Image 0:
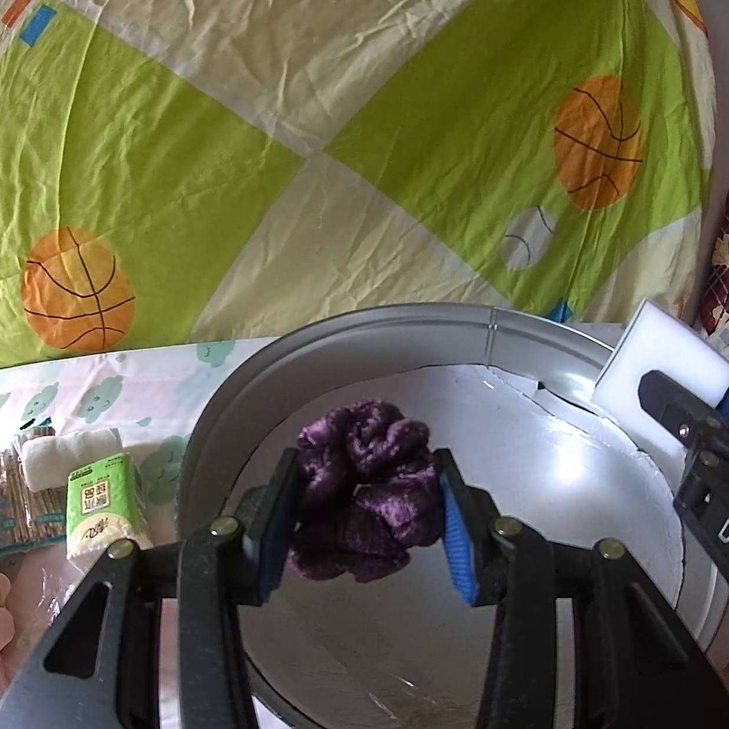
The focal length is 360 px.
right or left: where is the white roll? Left.
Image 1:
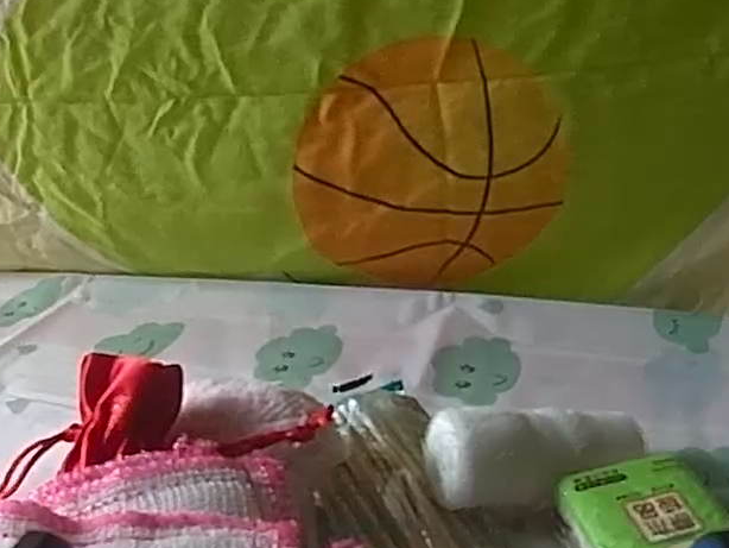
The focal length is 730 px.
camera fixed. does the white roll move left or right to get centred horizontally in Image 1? Left.
